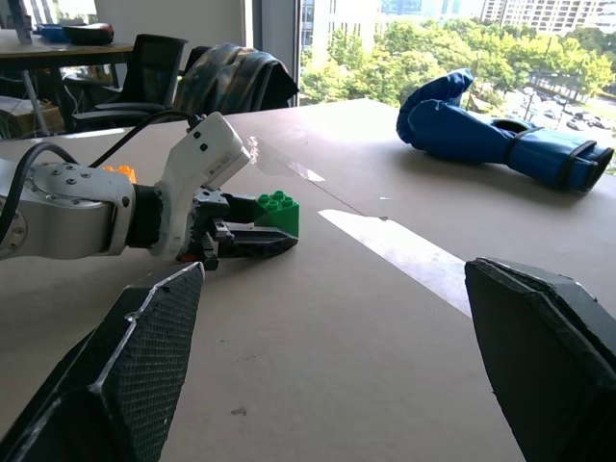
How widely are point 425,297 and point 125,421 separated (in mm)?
267

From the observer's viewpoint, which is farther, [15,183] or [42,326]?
[42,326]

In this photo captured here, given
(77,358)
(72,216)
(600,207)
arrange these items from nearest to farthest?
(77,358) < (72,216) < (600,207)

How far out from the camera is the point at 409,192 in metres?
0.460

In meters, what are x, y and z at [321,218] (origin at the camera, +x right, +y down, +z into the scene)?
(0.021, -0.016, 0.399)

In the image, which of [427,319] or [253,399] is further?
[427,319]

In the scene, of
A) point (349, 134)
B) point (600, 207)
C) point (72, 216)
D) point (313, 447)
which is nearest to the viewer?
point (313, 447)

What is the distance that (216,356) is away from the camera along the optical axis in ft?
0.794

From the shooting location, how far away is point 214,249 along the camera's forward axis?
0.294 meters

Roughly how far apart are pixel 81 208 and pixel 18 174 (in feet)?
0.120

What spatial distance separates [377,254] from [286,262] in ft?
0.275

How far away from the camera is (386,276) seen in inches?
12.53

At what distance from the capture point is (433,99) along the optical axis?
1.763 ft

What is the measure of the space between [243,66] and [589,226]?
83.6 cm

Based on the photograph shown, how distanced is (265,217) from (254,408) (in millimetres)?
167

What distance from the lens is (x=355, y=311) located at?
0.925ft

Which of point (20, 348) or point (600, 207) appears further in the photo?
point (600, 207)

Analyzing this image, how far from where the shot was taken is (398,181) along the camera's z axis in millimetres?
489

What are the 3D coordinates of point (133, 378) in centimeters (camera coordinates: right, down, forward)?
(-2.8, 2.4, 6.4)

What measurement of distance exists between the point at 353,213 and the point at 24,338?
0.991ft

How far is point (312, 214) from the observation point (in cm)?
40.7

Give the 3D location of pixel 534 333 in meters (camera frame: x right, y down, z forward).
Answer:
(0.043, 0.018, 0.070)

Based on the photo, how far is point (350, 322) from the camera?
27.1cm
